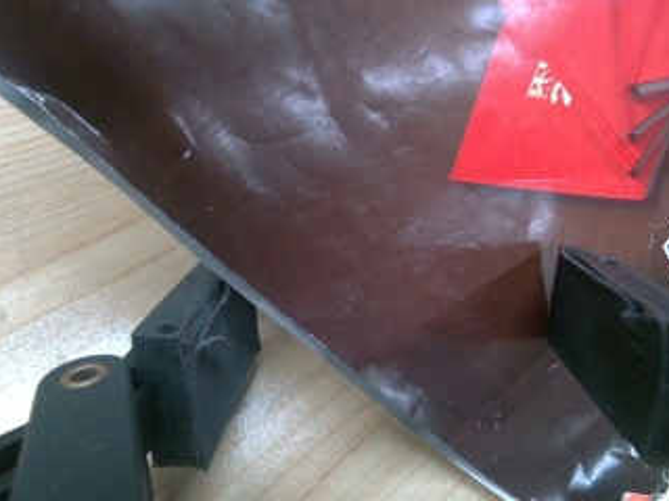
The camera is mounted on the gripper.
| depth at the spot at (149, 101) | 2.6 in |
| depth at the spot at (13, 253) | 4.1 in |
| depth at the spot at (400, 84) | 3.1 in |
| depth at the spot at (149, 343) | 2.5 in |
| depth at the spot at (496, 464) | 3.4 in |
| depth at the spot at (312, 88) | 2.9 in |
